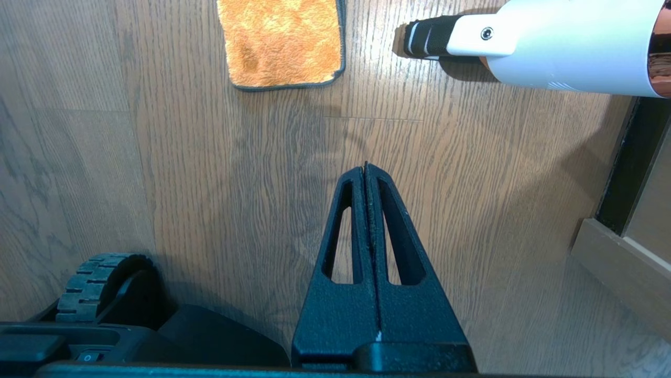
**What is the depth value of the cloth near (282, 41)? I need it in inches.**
approximately 15.4 in

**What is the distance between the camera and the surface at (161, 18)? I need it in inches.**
approximately 15.4 in

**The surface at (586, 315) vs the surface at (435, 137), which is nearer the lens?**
the surface at (435, 137)

